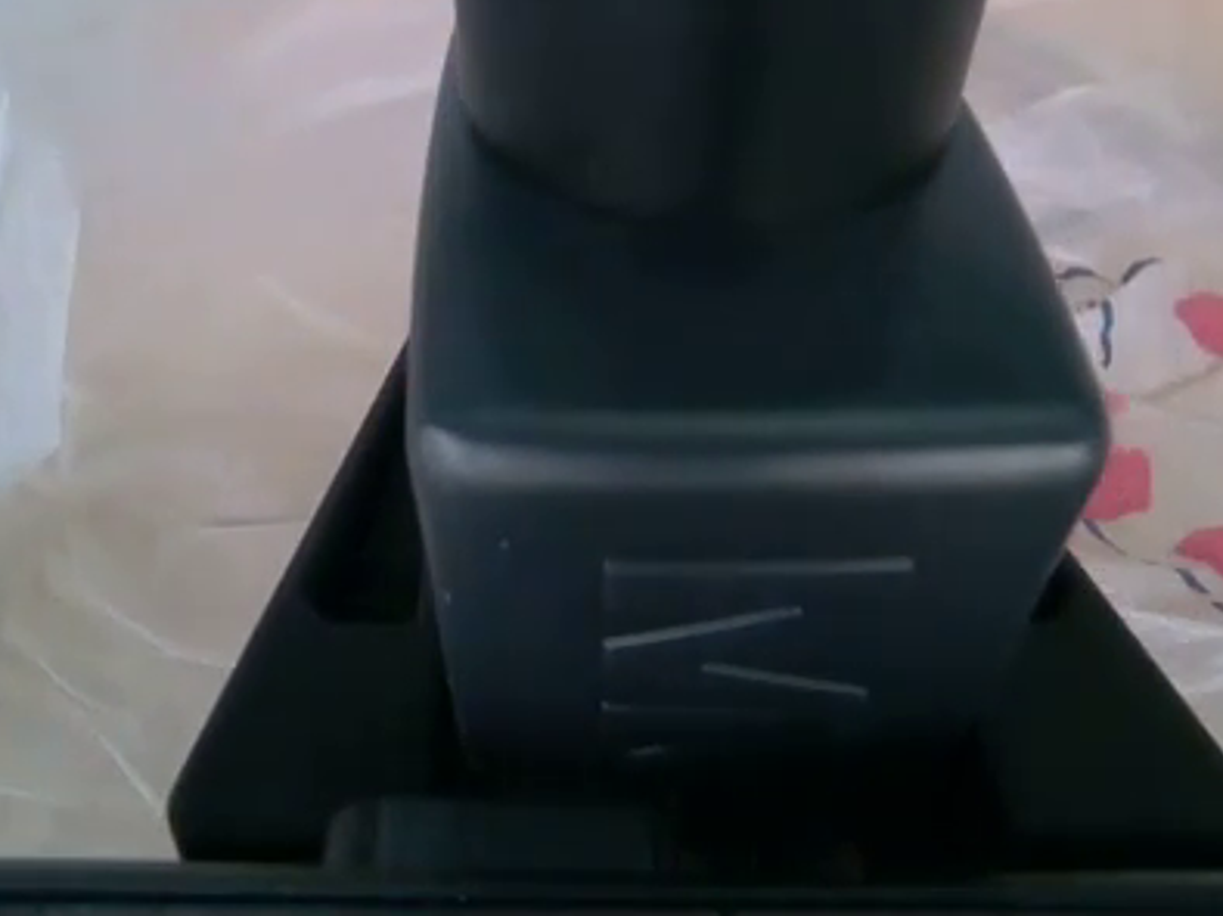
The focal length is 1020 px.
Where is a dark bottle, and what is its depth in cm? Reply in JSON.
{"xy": [758, 433], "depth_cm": 5.2}
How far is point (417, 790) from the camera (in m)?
0.067
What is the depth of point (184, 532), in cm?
16.0
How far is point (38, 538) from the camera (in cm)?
15.1
